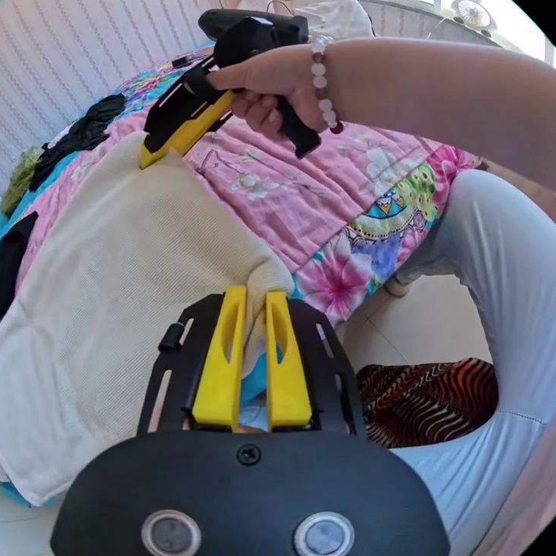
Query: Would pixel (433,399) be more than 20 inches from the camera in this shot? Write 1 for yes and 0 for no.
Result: 0
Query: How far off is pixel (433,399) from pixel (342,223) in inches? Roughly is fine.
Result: 12 inches
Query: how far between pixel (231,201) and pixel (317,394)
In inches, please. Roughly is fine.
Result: 12 inches
